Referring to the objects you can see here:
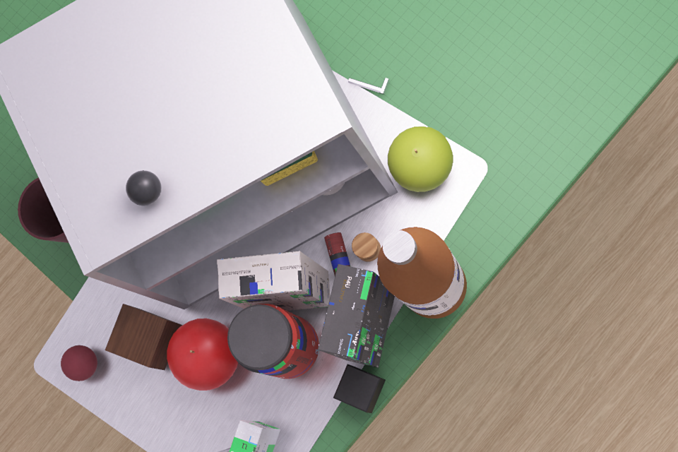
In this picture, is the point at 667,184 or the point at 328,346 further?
the point at 667,184

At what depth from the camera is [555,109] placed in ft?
4.822

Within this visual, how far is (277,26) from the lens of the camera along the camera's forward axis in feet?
3.964

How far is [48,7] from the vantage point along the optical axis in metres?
1.612

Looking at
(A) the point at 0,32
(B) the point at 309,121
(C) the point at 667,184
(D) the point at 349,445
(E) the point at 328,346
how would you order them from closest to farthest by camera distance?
(B) the point at 309,121
(E) the point at 328,346
(D) the point at 349,445
(A) the point at 0,32
(C) the point at 667,184

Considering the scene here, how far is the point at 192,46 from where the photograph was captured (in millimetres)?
1221

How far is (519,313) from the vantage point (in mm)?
2376

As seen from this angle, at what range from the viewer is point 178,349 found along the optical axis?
142.5 cm

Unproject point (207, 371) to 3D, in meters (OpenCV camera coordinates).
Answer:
(-0.148, 0.164, 1.419)

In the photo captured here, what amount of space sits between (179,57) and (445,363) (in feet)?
4.231

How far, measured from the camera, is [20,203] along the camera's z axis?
145.9 centimetres

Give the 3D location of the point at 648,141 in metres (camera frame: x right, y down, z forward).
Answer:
(0.587, -0.160, 2.387)

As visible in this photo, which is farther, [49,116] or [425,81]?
[425,81]

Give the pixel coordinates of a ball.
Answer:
(78,363)

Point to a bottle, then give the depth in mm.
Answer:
(421, 272), 1232 mm

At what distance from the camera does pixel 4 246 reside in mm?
2591

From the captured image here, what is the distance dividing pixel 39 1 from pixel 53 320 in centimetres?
106.3

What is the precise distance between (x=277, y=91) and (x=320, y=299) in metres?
0.309

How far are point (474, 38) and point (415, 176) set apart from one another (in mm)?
201
